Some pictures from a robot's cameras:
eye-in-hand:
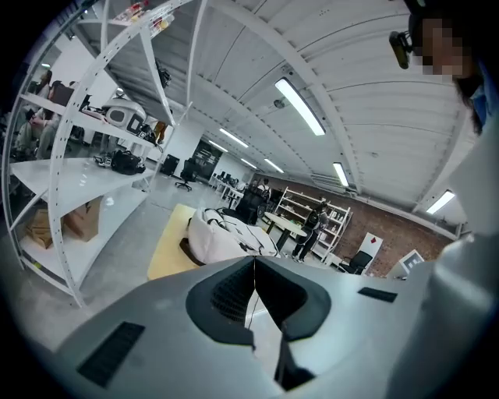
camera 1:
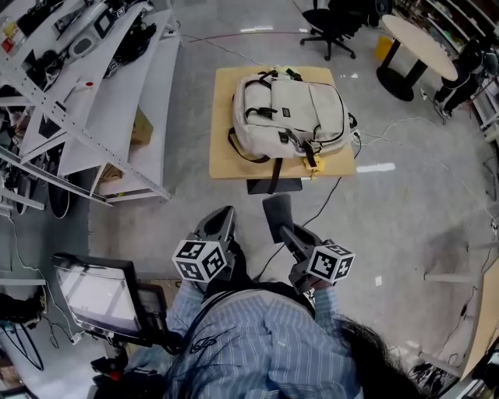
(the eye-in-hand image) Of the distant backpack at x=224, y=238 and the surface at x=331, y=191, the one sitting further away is the surface at x=331, y=191.
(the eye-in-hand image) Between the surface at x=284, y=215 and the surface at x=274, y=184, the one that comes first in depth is the surface at x=284, y=215.
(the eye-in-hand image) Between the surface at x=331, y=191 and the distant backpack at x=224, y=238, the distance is 5.1 m.
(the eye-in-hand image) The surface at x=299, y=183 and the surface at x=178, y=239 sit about 5.6 m from each other.
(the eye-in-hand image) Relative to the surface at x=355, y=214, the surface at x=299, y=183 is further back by 1.9 m.
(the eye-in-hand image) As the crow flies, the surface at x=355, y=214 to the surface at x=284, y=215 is 2.8 m.
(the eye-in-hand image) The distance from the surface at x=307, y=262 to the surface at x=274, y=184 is 4.2 m.
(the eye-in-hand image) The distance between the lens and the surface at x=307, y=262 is 2.8 m.
